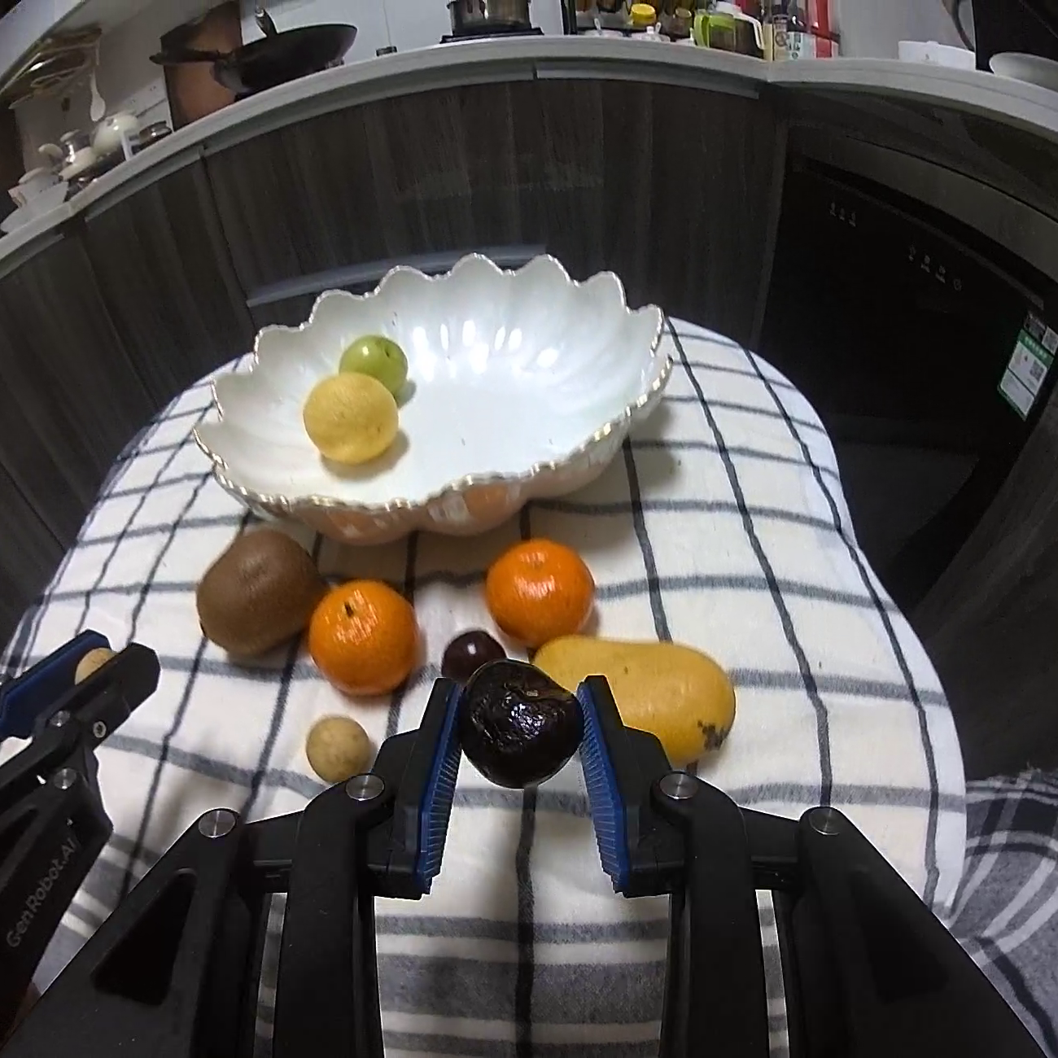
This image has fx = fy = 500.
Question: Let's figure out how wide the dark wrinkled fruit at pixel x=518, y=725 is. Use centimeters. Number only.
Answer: 2.8

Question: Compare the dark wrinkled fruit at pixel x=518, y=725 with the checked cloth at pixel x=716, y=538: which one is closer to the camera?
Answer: dark wrinkled fruit

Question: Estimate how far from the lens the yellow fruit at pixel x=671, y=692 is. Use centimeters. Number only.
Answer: 16.0

